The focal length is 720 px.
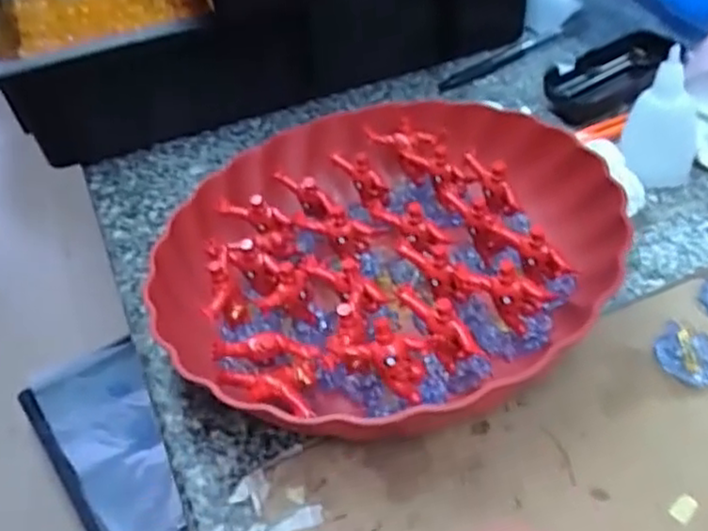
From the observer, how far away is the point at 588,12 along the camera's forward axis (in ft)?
2.13

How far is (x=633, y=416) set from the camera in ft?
1.08

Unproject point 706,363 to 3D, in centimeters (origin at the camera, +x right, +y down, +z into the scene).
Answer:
(17.0, 4.7, 33.7)

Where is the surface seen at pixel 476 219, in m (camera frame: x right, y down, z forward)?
(0.065, -0.024, 0.376)

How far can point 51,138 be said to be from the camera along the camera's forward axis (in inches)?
20.99

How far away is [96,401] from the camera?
48.63 inches

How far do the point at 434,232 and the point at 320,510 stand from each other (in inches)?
5.99

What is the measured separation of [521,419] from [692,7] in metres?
0.43

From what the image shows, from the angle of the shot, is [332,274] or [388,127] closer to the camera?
[332,274]

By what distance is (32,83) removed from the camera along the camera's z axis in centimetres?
48.3

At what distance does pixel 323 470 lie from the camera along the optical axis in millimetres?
329

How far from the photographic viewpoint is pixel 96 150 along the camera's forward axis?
54.7cm

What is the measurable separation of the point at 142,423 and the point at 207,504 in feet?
3.01

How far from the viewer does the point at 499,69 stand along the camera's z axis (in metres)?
0.60

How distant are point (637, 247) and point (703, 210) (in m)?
0.06

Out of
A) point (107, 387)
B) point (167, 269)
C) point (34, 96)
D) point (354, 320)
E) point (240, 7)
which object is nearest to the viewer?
point (354, 320)

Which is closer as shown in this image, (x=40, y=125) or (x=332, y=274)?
(x=332, y=274)

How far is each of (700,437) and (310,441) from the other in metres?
0.18

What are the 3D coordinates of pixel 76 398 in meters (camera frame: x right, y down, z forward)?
(-0.473, 0.227, 1.245)

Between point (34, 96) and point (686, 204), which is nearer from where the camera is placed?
point (686, 204)

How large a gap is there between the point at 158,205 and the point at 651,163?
13.13 inches

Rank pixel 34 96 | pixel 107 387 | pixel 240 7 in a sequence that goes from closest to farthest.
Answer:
pixel 34 96 → pixel 240 7 → pixel 107 387

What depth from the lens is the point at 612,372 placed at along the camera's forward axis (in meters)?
0.34
